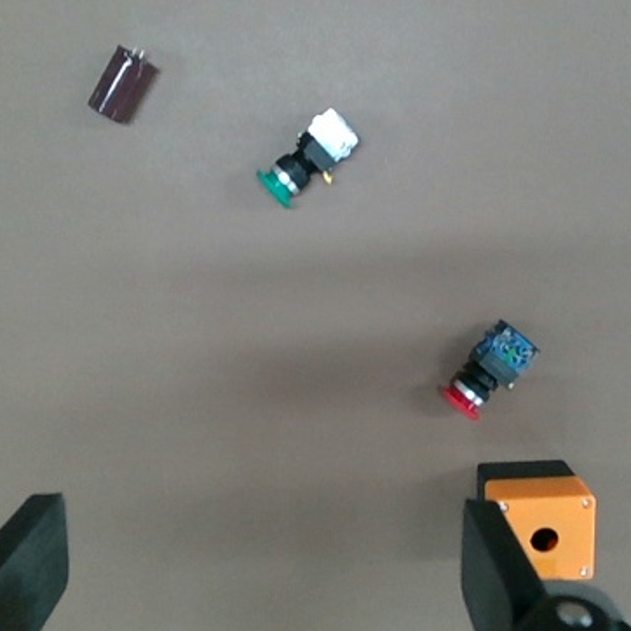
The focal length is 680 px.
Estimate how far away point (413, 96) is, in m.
0.522
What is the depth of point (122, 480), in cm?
58.0
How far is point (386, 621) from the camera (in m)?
0.601
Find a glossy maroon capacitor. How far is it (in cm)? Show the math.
Position in the image: (129, 74)
Endpoints: (107, 115), (142, 51)
Span in pixels = sqrt((142 - 107)^2 + (115 - 51)^2) = 73 px
Physical span ≈ 5.4 cm
Depth = focal length * physical span / span in pixels = 680 * 5.4 / 73 = 50.3 cm
